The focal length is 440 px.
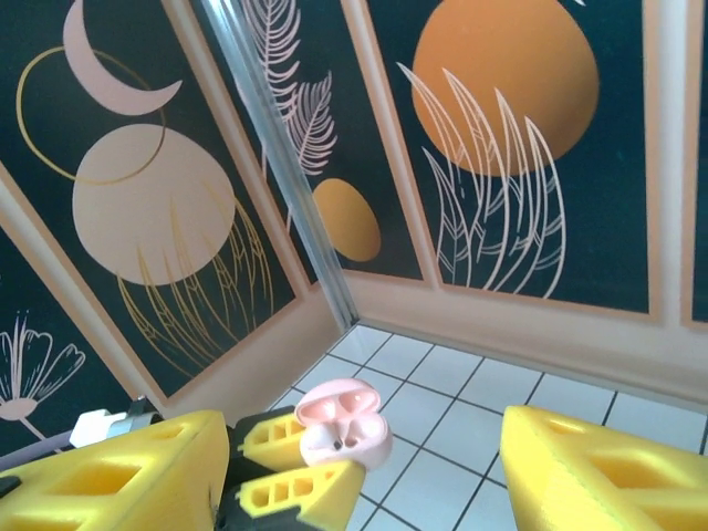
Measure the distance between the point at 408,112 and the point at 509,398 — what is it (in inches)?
17.41

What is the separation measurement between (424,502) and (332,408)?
0.40 m

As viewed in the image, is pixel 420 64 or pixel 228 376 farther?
pixel 228 376

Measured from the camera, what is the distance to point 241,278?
817mm

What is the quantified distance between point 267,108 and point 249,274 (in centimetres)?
30.7

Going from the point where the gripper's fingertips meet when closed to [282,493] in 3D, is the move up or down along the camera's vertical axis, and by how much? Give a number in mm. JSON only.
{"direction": "down", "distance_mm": 81}

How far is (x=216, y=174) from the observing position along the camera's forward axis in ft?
2.50

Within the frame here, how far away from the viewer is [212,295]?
0.78m

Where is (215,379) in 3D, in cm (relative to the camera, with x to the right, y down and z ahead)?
(-25.4, 20.1, 79.8)

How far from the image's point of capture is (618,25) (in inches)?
16.17

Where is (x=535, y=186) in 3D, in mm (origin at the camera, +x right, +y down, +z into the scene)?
(232, -106, 553)

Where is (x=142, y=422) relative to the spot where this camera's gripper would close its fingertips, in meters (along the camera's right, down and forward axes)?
(-0.105, 0.040, 0.119)

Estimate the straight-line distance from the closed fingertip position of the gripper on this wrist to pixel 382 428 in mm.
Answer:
144

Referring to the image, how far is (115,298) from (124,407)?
178 millimetres

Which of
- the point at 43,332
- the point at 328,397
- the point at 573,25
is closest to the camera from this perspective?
the point at 328,397

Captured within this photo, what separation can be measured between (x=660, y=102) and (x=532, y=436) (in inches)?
18.81

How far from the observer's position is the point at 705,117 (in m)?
0.41

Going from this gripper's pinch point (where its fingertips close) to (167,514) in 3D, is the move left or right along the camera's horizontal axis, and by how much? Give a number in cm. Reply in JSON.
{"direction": "left", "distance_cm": 3.1}

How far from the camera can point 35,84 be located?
0.57 m

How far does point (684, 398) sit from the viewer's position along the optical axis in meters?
0.56

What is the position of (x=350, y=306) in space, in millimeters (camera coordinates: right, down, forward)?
(-8, 83, 984)

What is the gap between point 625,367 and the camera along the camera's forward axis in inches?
23.87

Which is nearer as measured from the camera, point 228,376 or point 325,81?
point 325,81

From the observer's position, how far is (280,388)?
2.763 ft

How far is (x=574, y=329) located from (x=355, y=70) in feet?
1.62

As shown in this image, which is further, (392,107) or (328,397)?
(392,107)

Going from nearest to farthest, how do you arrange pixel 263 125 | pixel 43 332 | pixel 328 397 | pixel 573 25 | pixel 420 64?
pixel 328 397 < pixel 573 25 < pixel 420 64 < pixel 43 332 < pixel 263 125
